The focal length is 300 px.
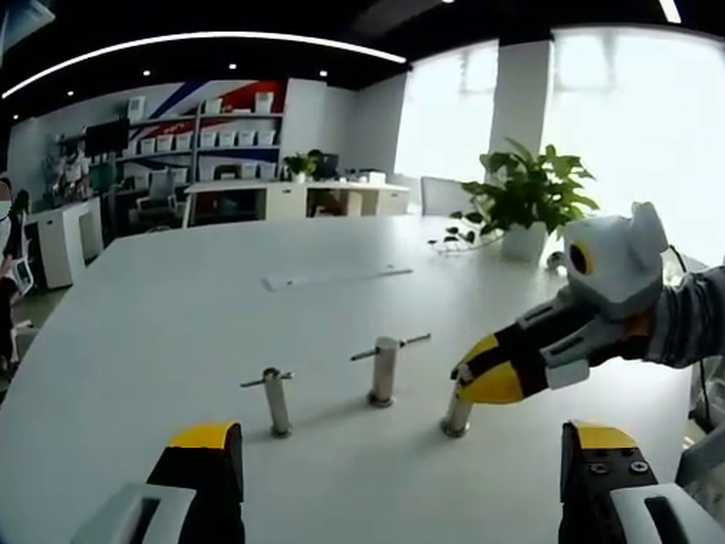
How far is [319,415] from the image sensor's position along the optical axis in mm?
244

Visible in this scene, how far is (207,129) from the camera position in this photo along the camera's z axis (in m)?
4.25

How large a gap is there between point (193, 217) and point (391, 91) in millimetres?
3741

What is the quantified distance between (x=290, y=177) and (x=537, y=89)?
278.4 centimetres

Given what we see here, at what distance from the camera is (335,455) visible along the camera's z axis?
0.20 m

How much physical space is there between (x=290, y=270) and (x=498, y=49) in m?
3.33

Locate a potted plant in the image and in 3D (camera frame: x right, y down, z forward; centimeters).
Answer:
[526,201], at (44.0, -20.0, 72.9)

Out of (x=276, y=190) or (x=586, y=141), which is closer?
(x=586, y=141)

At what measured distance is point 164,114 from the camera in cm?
399.3

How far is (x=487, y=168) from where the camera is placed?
0.84 m

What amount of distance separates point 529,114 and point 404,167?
2269 millimetres

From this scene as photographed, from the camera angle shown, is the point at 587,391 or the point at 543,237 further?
the point at 543,237

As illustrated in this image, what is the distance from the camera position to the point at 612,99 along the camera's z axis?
5.071 feet

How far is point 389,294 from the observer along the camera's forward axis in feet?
1.65

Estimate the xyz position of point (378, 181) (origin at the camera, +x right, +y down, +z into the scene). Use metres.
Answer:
(0.199, -1.231, 4.014)

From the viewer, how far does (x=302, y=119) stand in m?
5.02

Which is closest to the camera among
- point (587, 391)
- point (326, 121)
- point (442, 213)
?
point (587, 391)

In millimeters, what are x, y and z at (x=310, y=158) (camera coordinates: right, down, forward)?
(-609, -1300, 3296)
